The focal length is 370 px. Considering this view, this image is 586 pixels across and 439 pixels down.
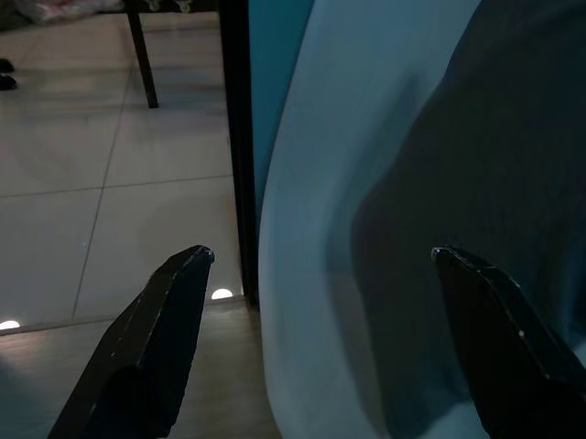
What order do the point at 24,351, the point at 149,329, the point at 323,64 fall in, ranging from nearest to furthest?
1. the point at 149,329
2. the point at 323,64
3. the point at 24,351

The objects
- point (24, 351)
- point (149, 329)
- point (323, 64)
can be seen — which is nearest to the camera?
point (149, 329)

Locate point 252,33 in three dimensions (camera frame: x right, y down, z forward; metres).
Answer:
(-0.057, -0.240, 0.480)

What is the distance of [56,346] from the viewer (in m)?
0.803

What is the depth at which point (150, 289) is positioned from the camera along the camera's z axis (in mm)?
82

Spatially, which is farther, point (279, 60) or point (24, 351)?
point (24, 351)

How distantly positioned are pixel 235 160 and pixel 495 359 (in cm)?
60.4

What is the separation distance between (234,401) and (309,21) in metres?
0.705

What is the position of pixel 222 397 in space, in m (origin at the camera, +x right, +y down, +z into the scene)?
(-0.151, 0.368, 0.767)

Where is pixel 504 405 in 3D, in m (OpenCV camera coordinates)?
(0.042, 0.038, 0.075)

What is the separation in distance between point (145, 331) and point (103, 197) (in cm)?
114.9

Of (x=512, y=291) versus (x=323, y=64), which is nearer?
(x=512, y=291)

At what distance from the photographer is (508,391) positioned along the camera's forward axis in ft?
0.240

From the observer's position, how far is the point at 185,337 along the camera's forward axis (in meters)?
0.087

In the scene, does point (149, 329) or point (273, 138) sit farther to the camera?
point (273, 138)

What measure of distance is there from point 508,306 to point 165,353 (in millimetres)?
70

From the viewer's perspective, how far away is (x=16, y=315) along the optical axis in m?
0.834

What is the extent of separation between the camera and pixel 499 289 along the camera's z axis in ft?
0.263

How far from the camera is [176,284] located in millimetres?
84

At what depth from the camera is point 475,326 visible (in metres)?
0.085

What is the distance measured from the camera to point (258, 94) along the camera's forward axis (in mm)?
532
